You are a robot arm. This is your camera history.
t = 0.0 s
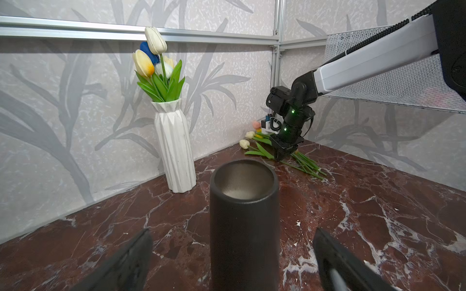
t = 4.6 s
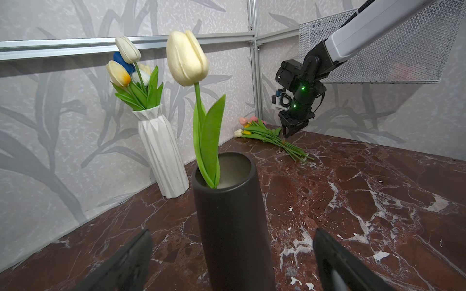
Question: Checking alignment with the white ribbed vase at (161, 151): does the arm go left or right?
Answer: left

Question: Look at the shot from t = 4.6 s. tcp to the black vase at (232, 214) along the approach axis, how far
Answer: 4.8 cm

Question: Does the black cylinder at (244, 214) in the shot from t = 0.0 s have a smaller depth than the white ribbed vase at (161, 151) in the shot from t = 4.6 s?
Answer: yes

